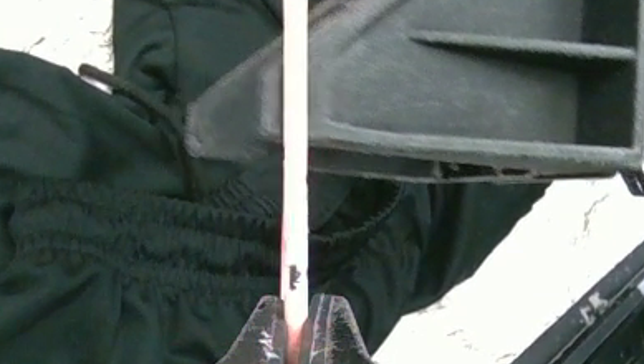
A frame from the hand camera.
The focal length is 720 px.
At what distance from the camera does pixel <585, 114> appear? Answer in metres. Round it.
0.16
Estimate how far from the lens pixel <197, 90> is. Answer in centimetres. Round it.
41
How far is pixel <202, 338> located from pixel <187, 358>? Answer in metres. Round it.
0.01
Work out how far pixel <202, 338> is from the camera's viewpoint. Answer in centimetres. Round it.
33
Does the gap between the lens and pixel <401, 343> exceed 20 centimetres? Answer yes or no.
yes
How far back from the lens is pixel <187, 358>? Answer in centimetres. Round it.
33
